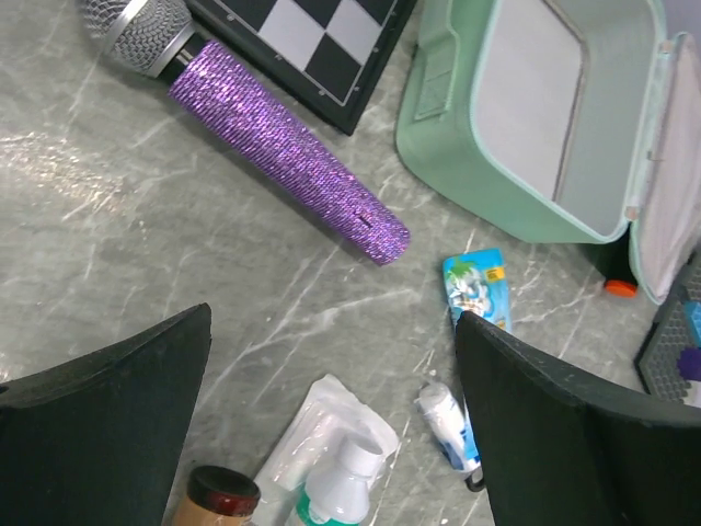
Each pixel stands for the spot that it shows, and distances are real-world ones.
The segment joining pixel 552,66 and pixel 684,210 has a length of 242 millimetres.
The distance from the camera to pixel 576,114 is 472 millimetres.
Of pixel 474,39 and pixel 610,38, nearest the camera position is pixel 474,39.
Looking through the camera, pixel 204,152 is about 270 millimetres away.
